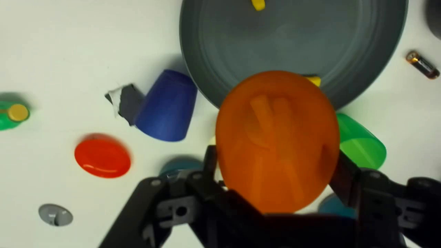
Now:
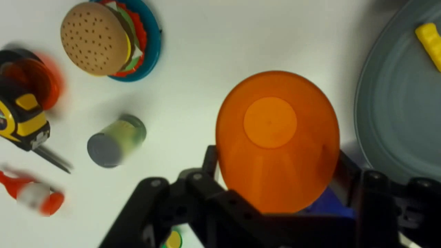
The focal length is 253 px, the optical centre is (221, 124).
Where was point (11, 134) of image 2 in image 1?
out of view
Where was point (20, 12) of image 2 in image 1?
out of view
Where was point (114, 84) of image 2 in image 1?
out of view
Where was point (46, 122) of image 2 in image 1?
out of view
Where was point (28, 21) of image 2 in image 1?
out of view
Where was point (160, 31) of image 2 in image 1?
out of view
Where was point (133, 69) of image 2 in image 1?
out of view
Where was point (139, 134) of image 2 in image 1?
out of view
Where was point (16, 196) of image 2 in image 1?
out of view
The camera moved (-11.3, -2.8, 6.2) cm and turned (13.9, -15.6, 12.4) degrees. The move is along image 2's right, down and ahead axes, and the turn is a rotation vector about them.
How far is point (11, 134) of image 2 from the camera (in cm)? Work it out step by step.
In image 1: out of view, so can't triangulate
Estimated depth ≈ 30.2 cm
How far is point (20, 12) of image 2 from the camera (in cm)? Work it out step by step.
In image 1: out of view, so can't triangulate
Estimated depth ≈ 30.6 cm
